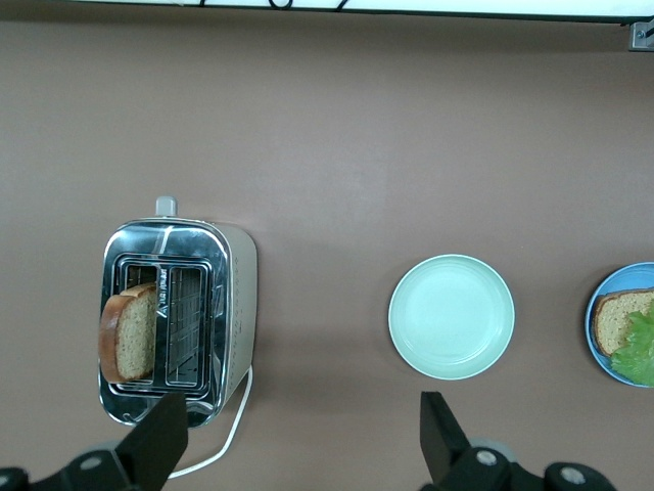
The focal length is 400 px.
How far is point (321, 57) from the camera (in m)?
0.633
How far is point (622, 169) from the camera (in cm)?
63.4
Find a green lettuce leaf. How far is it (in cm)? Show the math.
Position in the image: (632, 360)
Opposite edges: (632, 313), (632, 381)
Apparent size = 381 − 313 = 68 px
Real size ≈ 10.6 cm
Distance = focal length × real size ÷ apparent size = 400 × 10.6 ÷ 68 = 62.4 cm
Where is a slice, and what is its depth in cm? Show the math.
Position in the image: (128, 322)
Opposite edges: (127, 289), (127, 381)
Apparent size = 381 − 289 = 92 px
Real size ≈ 10.2 cm
Distance = focal length × real size ÷ apparent size = 400 × 10.2 ÷ 92 = 44.3 cm
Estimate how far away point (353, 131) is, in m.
0.635
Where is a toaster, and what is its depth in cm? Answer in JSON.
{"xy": [198, 261], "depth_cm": 45.9}
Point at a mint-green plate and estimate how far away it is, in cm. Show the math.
Position in the image: (451, 312)
Opposite edges: (388, 317), (514, 317)
Apparent size = 514 − 388 = 126 px
Real size ≈ 19.9 cm
Distance = focal length × real size ÷ apparent size = 400 × 19.9 ÷ 126 = 63.2 cm
